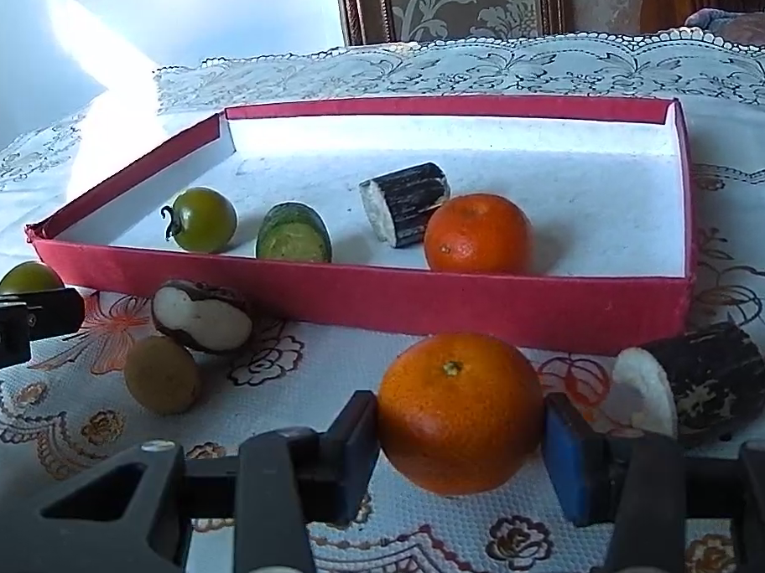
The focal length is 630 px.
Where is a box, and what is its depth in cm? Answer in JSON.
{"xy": [595, 169], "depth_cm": 33.9}
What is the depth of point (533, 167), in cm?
34.8
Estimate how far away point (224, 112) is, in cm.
42.5
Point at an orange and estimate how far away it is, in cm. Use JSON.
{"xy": [460, 400], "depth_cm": 12.7}
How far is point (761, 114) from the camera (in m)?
0.40
